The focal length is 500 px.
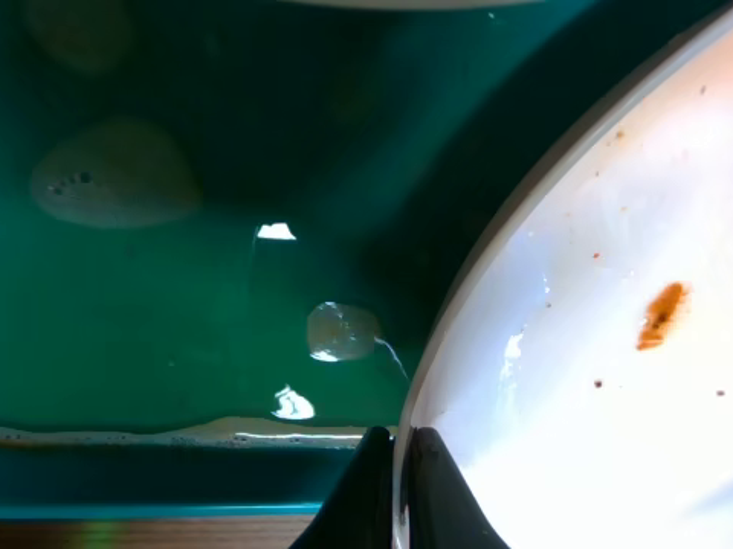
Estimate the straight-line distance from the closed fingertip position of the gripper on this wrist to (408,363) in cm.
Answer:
2.1

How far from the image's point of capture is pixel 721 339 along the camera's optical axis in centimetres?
10.3

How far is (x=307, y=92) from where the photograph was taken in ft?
0.247

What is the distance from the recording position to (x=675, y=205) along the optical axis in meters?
0.085

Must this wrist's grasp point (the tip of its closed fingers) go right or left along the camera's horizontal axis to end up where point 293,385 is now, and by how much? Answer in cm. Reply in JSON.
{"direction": "left", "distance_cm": 2.2}

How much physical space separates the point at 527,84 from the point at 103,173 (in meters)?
0.069

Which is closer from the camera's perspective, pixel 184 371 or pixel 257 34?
pixel 257 34

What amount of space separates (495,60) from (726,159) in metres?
0.046

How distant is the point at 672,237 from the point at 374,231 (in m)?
0.056

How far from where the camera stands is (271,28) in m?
0.071

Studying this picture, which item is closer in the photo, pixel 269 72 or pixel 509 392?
pixel 269 72

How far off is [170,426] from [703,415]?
0.417 ft

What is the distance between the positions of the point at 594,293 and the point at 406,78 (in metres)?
0.054

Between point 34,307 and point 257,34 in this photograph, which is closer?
point 257,34

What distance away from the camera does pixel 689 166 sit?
82 millimetres

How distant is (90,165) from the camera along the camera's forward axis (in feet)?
0.269

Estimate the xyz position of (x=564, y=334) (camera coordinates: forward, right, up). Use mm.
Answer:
(97, 40, -12)

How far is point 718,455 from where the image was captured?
0.120 metres

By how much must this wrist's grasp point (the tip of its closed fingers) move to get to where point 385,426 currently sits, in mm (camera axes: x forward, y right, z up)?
(27, -1, -3)

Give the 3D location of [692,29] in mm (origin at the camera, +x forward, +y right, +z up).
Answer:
(70, 48, 36)

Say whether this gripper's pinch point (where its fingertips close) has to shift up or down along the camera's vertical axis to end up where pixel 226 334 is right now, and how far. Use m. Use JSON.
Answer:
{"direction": "up", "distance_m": 0.022}

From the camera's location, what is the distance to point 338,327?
0.104 metres

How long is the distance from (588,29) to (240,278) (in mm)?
72

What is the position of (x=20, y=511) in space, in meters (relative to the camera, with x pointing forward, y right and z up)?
(0.112, -0.075, -0.051)

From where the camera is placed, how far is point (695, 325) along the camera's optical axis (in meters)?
0.100
